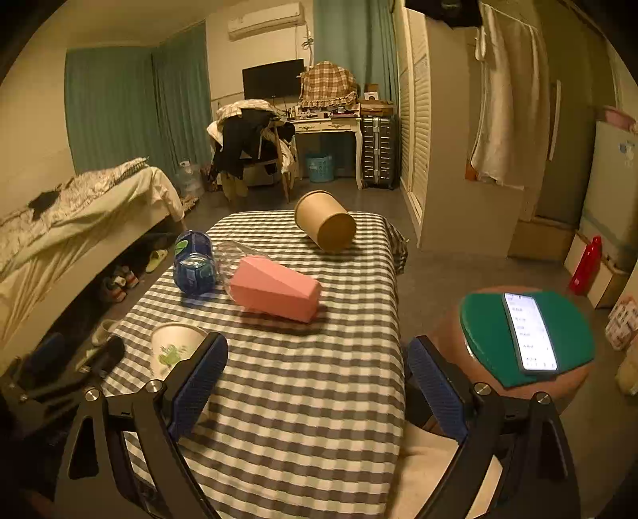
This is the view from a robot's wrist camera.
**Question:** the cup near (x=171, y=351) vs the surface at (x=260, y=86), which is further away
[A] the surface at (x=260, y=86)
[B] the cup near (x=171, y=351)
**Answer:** [A]

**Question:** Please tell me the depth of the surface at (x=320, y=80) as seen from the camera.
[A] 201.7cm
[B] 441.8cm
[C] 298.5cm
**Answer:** [A]

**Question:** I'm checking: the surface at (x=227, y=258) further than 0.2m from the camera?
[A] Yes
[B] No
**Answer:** [A]

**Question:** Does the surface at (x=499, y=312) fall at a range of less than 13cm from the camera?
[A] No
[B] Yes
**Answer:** [A]

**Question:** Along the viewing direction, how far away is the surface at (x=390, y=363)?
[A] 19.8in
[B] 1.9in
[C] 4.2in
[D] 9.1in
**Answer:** [D]

